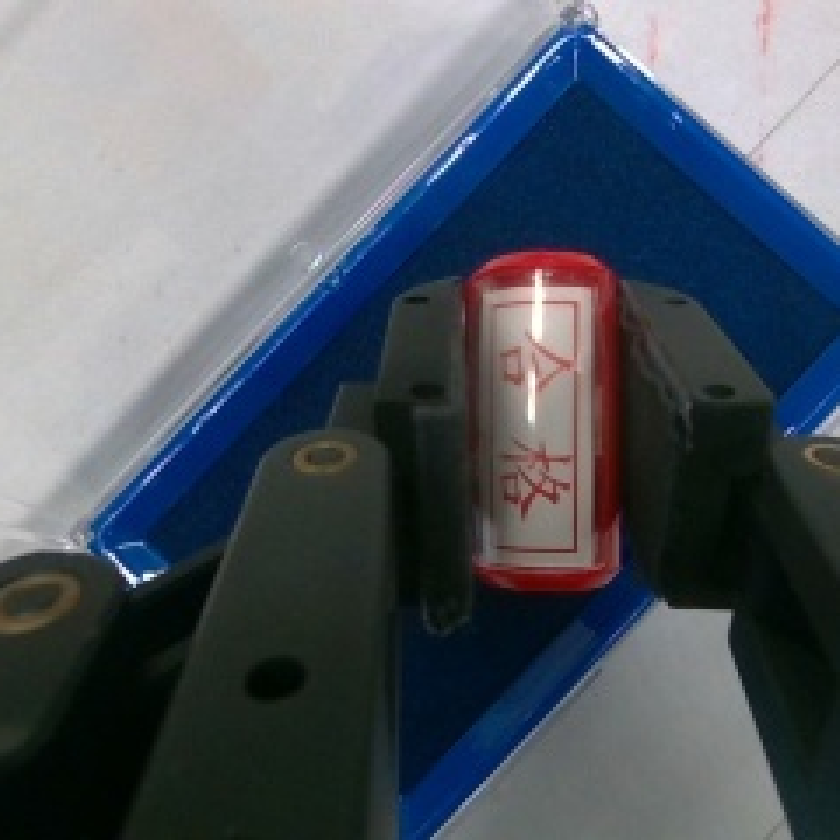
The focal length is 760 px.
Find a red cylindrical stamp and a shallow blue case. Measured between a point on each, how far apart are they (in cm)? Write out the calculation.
Red cylindrical stamp: pixel (540, 295), depth ≈ 9.7 cm
Shallow blue case: pixel (586, 166), depth ≈ 13.9 cm
Offset in the image plane ≈ 3.2 cm
Depth offset = 13.9 - 9.7 = 4.2 cm
Total distance = √(offset in the image plane² + depth offset²) = √(3.2² + 4.2²) = 5.3 cm
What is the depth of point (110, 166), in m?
0.158
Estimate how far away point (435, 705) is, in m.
0.134
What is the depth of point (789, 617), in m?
0.079
